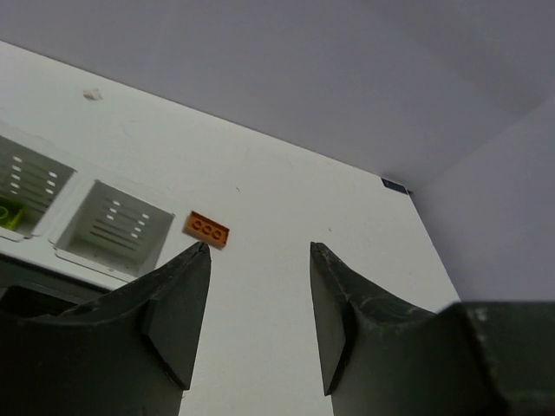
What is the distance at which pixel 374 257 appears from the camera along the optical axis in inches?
27.82

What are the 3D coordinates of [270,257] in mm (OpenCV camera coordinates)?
(-1, 74, 544)

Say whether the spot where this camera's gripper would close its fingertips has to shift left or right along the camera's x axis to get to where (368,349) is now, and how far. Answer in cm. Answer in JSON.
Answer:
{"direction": "right", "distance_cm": 2.3}

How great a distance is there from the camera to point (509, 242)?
0.808m

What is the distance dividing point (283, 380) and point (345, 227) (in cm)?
35.6

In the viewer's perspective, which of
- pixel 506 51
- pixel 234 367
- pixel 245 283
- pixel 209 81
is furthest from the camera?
pixel 506 51

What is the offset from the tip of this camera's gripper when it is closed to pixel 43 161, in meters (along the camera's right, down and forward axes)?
(-0.188, -0.059, 0.138)

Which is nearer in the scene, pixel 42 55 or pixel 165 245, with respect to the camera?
pixel 165 245

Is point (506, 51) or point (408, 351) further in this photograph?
point (506, 51)

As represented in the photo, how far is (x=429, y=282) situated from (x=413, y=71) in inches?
18.20

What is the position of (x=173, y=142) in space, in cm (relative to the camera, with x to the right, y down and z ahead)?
(-16.1, -11.4, 56.2)

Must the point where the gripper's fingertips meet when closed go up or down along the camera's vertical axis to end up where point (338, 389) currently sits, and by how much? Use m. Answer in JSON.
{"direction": "down", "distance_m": 0.032}

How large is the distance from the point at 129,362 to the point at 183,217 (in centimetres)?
26.5

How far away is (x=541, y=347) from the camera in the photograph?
0.102ft

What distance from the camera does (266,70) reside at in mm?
601

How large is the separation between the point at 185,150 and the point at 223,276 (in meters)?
0.226

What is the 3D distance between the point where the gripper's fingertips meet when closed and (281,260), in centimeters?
41.1

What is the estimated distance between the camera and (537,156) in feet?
2.605

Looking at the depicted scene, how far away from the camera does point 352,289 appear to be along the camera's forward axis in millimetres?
92

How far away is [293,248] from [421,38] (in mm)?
438

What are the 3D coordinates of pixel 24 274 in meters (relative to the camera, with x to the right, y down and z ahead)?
(-0.167, 0.043, 0.229)

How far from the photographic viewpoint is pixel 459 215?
916mm

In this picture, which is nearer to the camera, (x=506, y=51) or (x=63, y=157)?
(x=63, y=157)

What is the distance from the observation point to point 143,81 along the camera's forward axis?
572 millimetres

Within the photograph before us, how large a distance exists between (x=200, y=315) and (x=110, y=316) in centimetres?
7.0

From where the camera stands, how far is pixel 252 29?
53.3cm

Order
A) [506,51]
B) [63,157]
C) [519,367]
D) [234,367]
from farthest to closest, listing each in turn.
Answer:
[506,51] > [234,367] > [63,157] > [519,367]
